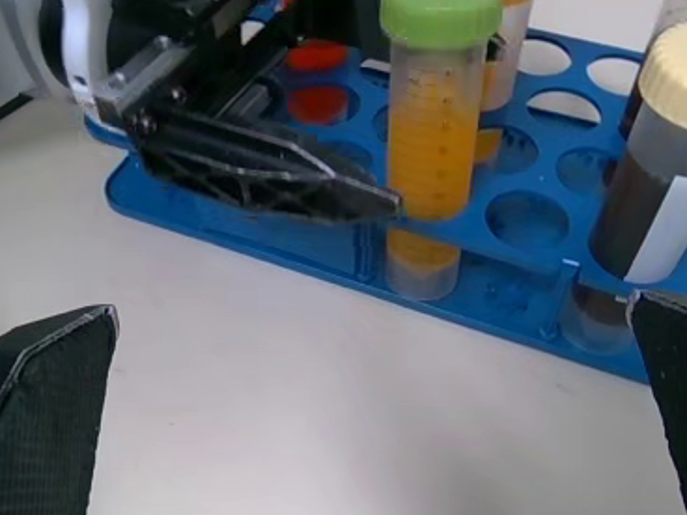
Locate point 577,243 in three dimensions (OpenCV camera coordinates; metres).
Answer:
(0.078, -0.005, 0.248)

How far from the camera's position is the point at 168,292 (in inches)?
11.34

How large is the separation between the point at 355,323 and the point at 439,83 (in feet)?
0.338

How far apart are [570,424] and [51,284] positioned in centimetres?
20.2

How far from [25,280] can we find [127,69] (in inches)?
4.57

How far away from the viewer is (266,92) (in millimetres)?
262

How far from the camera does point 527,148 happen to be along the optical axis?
0.284 m

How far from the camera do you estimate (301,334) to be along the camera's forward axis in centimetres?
27.6

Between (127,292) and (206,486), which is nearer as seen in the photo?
(206,486)

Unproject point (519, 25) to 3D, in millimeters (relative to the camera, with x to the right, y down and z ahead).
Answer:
(63, -84, 270)

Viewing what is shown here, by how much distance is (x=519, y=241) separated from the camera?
10.14 inches

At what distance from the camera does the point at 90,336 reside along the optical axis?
88mm

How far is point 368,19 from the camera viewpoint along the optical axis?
0.884ft

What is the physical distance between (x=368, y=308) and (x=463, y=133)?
3.34 inches

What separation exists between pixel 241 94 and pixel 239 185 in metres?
0.050

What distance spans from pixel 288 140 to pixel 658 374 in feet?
0.431

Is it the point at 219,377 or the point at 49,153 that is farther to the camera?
the point at 49,153

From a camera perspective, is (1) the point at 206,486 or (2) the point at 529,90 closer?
(1) the point at 206,486

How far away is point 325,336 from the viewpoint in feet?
0.904

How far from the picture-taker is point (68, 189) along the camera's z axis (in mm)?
322

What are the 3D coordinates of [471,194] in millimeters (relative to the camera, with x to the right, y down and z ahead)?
(45, -22, 261)
